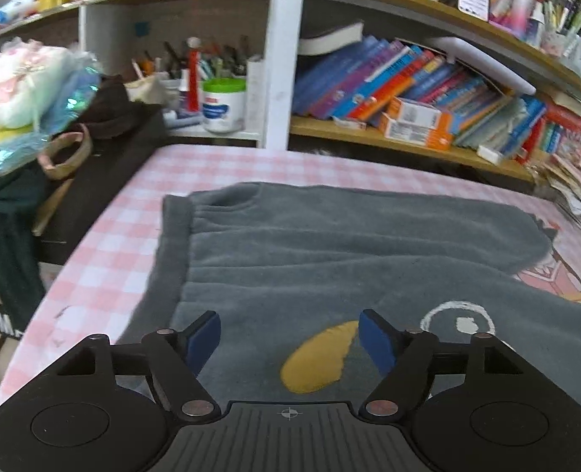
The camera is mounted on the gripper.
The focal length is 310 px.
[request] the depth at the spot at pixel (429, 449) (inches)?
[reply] ~1.7 in
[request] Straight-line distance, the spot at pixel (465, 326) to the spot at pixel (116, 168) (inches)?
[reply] ~18.0 in
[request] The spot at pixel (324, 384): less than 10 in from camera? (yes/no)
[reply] Yes
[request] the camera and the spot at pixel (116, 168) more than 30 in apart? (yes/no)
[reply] No
